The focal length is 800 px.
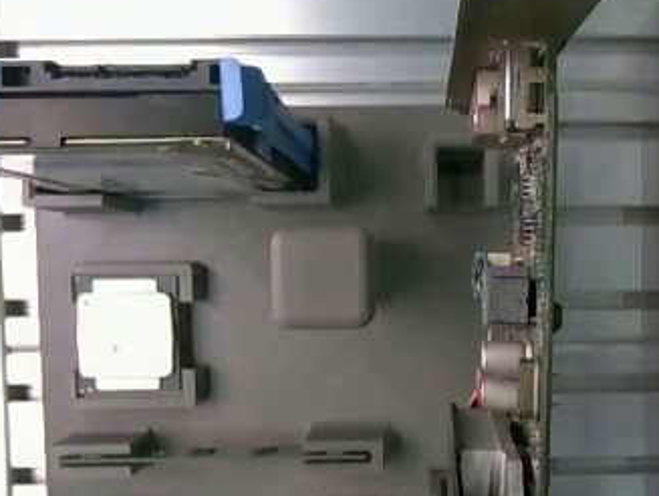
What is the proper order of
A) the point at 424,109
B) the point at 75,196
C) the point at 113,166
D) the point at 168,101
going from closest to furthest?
the point at 168,101
the point at 113,166
the point at 75,196
the point at 424,109

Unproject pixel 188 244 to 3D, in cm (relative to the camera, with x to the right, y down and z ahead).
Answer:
(-6.3, -0.1, 37.8)

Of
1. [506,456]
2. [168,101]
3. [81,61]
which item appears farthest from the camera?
[81,61]

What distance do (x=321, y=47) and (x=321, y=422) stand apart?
17.5 cm

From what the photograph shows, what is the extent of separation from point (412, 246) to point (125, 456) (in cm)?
15.6

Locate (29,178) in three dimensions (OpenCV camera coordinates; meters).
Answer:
(-0.112, -0.026, 0.322)

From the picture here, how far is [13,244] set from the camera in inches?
15.66

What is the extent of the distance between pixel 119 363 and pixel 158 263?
48 mm

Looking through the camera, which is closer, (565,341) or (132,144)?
(132,144)

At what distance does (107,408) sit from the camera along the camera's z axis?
37.0 cm

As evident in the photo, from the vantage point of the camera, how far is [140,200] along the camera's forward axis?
0.379 m

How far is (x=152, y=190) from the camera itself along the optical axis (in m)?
0.347

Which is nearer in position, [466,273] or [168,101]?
[168,101]

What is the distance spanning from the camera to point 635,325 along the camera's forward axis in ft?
1.173

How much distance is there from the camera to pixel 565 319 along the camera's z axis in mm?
363

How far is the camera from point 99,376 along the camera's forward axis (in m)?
0.368

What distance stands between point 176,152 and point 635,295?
228 millimetres

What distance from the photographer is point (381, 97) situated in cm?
37.7

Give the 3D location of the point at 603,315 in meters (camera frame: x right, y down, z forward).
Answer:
(0.129, 0.032, 0.360)

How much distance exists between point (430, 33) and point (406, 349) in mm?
148

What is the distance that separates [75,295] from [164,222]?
50mm

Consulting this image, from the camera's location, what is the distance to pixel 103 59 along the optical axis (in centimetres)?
39.6

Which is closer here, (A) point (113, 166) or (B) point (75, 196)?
(A) point (113, 166)
